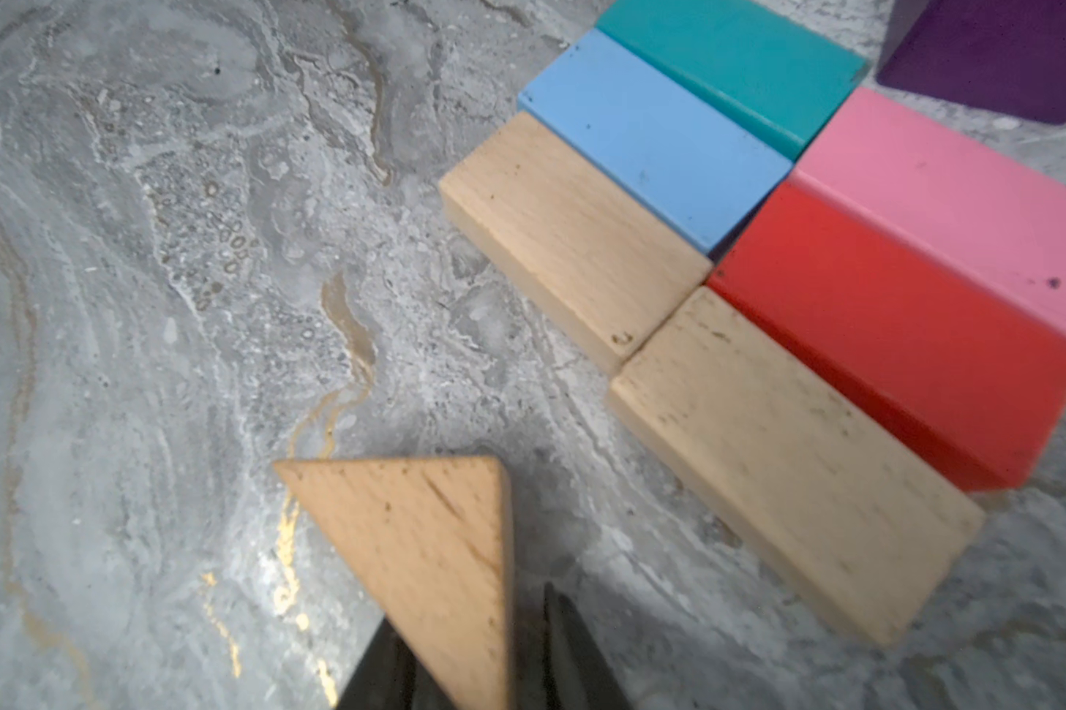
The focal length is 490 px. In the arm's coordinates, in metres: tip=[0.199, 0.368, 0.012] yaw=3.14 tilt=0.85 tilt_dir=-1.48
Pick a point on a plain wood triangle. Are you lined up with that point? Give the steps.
Plain wood triangle: pixel (426, 564)
Spot straight below the gripper: (486, 627)
Gap right in the image ≈ -0.008 m
Gap up in the image ≈ 0.010 m
Image right, in the arm's axes = (cos(yaw), sin(yaw)) = (cos(3.14), sin(3.14)) = (-1.000, 0.002)
Image up, in the arm's axes = (-sin(yaw), cos(yaw)) = (-0.002, -1.000)
Move = gap right × image right + gap up × image up = -0.008 × (-1.000, 0.002) + 0.010 × (-0.002, -1.000) = (0.008, -0.010) m
Target = tip + move = (0.199, 0.368) + (0.008, -0.010) = (0.207, 0.358) m
Length of the move = √(0.008² + (-0.010)²) = 0.013 m
Lined up (within 0.02 m)? 0.013 < 0.02, so yes
